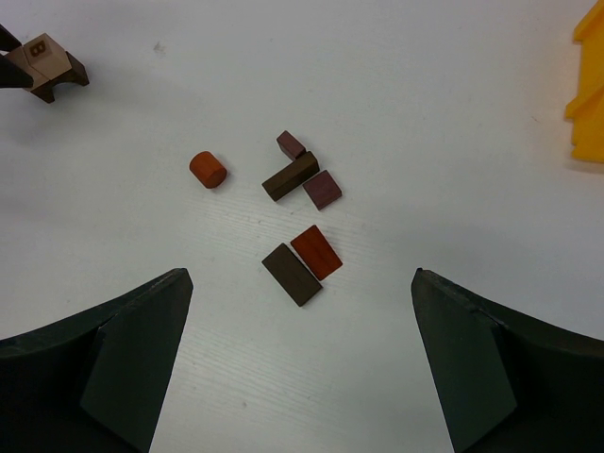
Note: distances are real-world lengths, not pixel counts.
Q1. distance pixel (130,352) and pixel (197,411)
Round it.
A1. The distance is about 31 centimetres.

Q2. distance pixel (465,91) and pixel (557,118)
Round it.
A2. The distance is about 9 centimetres.

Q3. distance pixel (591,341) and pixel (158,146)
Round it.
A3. The distance is about 43 centimetres.

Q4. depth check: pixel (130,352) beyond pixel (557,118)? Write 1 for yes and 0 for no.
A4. 0

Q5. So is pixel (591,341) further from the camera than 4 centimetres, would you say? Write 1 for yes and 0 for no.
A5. 1

